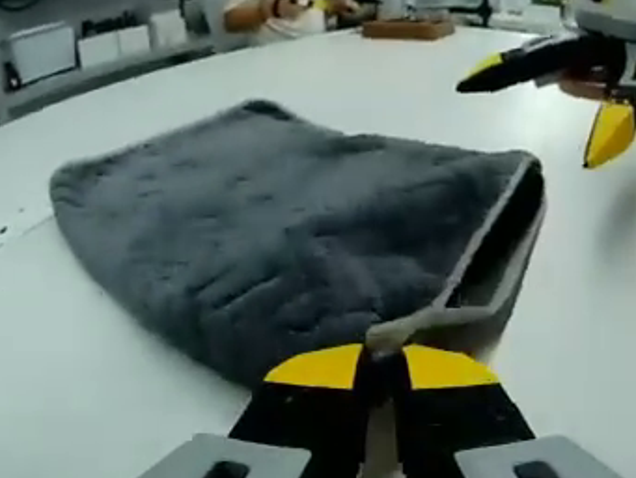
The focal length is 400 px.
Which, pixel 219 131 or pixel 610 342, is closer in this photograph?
pixel 610 342

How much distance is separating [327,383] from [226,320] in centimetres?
7.6

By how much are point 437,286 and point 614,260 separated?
122 mm

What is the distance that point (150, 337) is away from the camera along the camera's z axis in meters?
0.184

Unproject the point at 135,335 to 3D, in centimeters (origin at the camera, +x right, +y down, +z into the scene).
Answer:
(-9.5, 5.2, 18.5)

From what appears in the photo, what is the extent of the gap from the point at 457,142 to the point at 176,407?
330mm

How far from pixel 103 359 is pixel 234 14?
140.4 centimetres

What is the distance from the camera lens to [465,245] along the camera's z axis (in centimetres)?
19.1

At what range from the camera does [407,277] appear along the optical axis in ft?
0.580

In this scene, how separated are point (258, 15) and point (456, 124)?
111.0 centimetres

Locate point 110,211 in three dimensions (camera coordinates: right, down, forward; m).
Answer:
(-0.149, -0.013, 0.256)

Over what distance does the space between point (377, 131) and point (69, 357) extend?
0.349 meters

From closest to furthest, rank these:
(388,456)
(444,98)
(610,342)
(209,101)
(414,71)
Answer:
(388,456) < (610,342) < (444,98) < (209,101) < (414,71)

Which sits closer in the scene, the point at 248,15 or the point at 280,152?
the point at 280,152

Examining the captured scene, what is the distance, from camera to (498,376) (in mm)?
147

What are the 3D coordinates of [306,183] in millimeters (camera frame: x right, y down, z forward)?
(-8, -37, 268)

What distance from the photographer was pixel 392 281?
17.4 centimetres

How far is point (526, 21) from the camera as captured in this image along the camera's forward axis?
2267 mm

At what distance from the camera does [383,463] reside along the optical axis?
122 millimetres

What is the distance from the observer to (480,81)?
0.979 ft

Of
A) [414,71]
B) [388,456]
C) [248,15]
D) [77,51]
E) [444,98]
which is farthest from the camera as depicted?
[77,51]

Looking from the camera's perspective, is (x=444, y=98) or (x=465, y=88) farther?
(x=444, y=98)

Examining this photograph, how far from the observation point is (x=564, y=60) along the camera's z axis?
258mm
